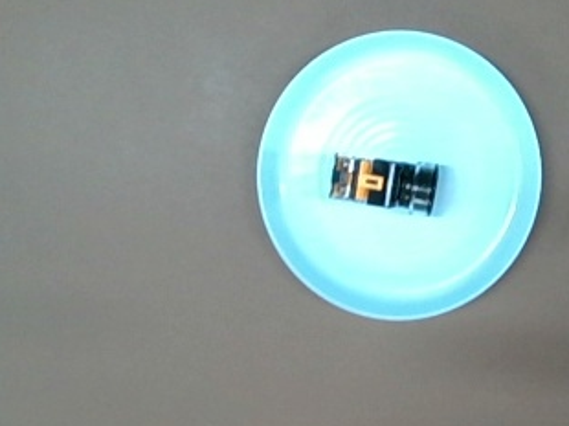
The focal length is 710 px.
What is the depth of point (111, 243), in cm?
50.9
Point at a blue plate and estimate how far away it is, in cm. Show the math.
Location: (406, 98)
Endpoints: (399, 32), (399, 318)
Apparent size = 318 − 32 = 286 px
Actual size ≈ 18.4 cm
Distance = focal length × actual size / apparent size = 710 × 18.4 / 286 = 45.7 cm
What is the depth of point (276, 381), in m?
0.517
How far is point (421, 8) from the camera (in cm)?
45.5
